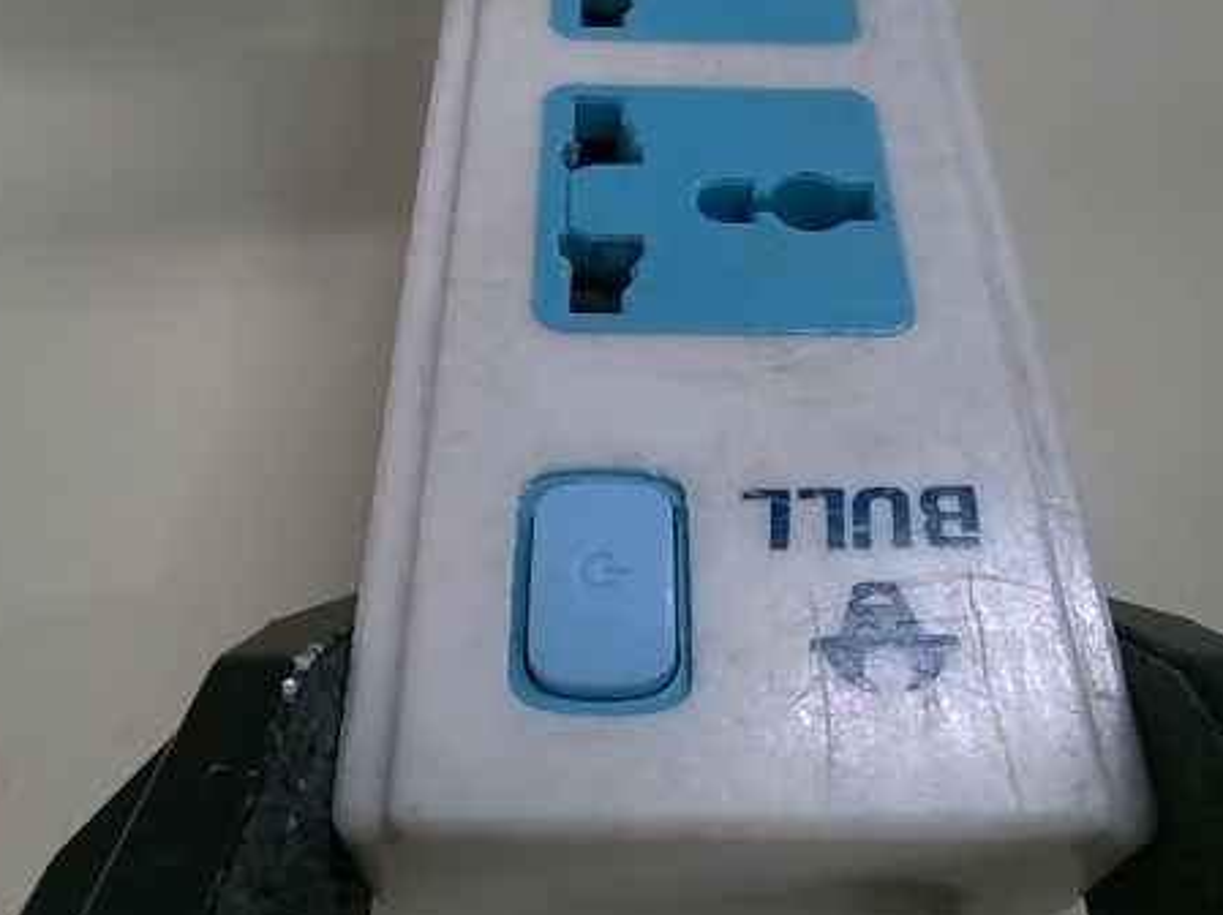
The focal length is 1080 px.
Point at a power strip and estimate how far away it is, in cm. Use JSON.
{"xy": [736, 649], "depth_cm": 7.7}
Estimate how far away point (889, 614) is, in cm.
7.8
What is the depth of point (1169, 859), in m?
0.07
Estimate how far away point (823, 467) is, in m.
0.08
